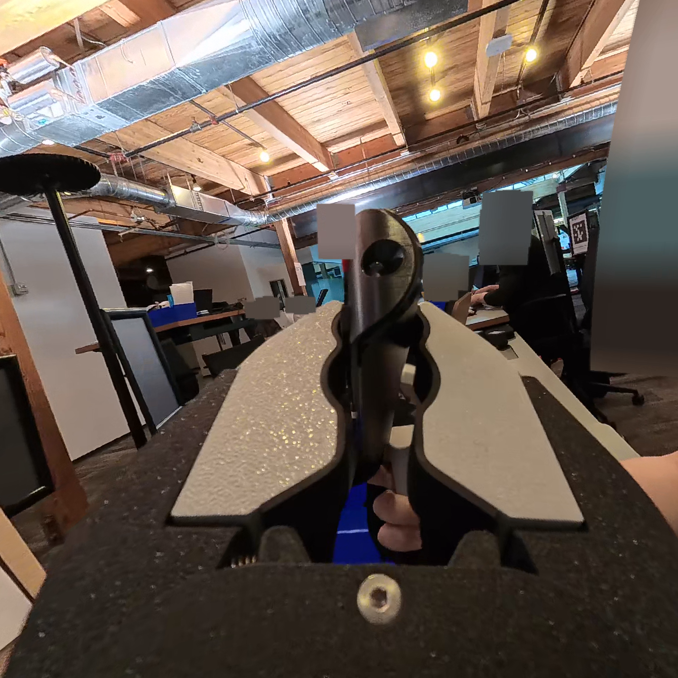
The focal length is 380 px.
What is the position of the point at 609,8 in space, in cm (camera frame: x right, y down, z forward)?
(276.5, -333.2, 347.5)

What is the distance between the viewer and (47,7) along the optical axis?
2.17 meters

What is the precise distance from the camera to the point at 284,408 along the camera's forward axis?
3.37 inches

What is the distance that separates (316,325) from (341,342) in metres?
0.01

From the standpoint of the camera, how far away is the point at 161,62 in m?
2.39

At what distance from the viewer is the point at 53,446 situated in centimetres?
274.5

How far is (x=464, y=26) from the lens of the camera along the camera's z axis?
3.78 m

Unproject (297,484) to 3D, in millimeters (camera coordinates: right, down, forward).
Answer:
(-6, 26, 69)

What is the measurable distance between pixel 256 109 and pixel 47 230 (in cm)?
318.9

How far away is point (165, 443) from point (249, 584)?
36mm

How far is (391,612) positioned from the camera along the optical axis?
1.98 inches

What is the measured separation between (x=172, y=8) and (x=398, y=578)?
3.96 metres

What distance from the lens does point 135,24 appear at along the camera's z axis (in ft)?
8.61

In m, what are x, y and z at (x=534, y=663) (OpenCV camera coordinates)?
(0.023, 0.038, 0.042)

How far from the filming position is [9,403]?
0.89m

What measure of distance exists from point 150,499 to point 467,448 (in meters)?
0.06

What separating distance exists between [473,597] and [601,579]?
0.068 ft

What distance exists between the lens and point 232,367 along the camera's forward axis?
1499 mm
